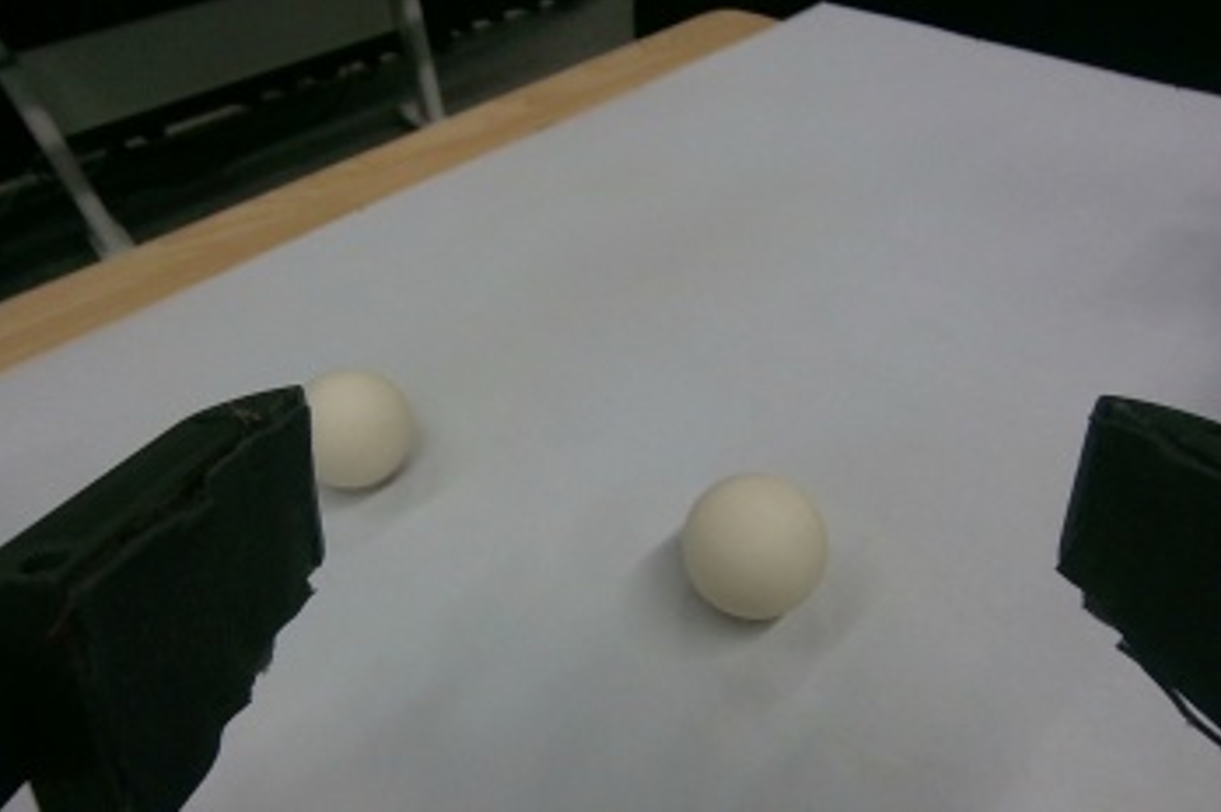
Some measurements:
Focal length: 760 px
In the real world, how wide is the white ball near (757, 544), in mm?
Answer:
38 mm
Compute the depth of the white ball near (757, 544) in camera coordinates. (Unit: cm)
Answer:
19.7 cm
